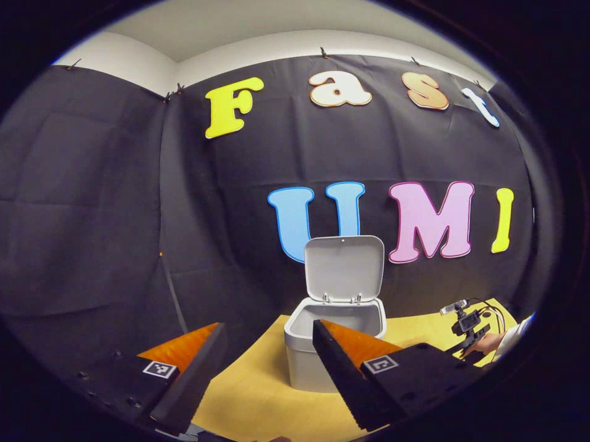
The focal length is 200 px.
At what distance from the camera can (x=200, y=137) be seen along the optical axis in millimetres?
702

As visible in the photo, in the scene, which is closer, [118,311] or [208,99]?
[118,311]

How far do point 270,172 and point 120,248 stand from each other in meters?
0.648

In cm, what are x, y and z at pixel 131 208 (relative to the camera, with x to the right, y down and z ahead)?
(-60.8, -6.1, 54.9)

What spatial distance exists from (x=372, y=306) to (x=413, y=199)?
0.398 meters

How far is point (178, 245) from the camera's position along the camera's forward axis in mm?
698

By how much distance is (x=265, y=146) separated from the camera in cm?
67.5

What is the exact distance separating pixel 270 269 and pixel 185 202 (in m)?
0.474

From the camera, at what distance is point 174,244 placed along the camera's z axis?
0.689 meters

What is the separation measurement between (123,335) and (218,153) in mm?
942

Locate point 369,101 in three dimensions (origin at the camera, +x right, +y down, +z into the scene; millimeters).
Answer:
(285, -479, 543)

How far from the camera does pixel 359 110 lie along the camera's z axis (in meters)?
0.563

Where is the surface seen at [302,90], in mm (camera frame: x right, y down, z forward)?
(49, -562, 595)

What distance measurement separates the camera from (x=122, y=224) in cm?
50.9

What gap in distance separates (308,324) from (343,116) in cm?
76.1

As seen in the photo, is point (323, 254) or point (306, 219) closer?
point (323, 254)

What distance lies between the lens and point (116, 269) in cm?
45.9

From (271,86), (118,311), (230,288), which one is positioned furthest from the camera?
(230,288)

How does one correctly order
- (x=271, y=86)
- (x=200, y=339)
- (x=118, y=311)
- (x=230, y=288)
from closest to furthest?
(x=200, y=339) → (x=118, y=311) → (x=271, y=86) → (x=230, y=288)

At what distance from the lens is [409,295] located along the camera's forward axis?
0.633 meters

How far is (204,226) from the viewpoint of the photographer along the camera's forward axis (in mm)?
760

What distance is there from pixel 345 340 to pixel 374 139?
65.7cm

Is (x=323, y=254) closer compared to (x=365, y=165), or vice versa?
(x=323, y=254)
